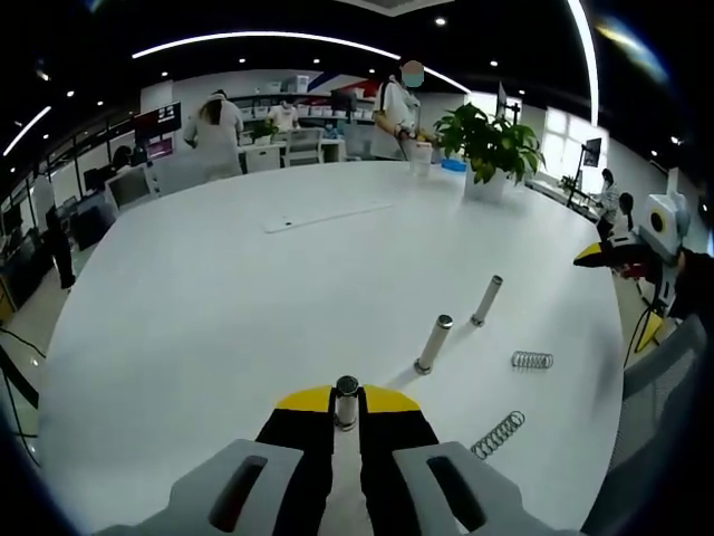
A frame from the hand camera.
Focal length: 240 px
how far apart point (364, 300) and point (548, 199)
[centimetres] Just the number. 172.0
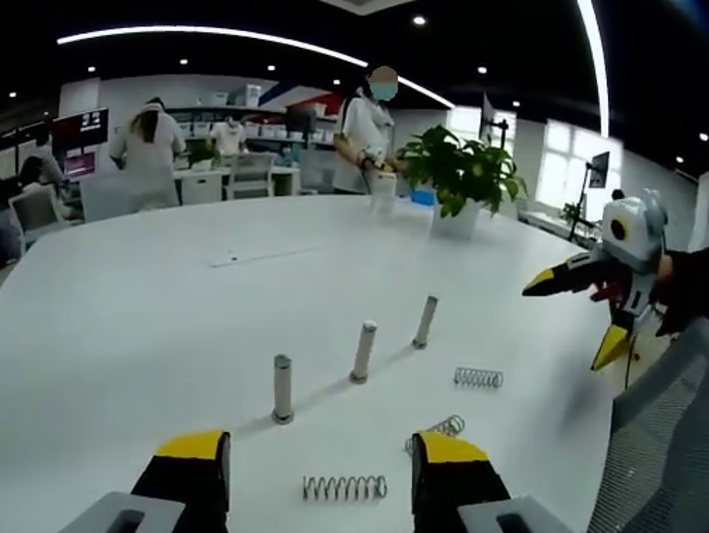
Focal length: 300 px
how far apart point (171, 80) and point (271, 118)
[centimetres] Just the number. 207.2
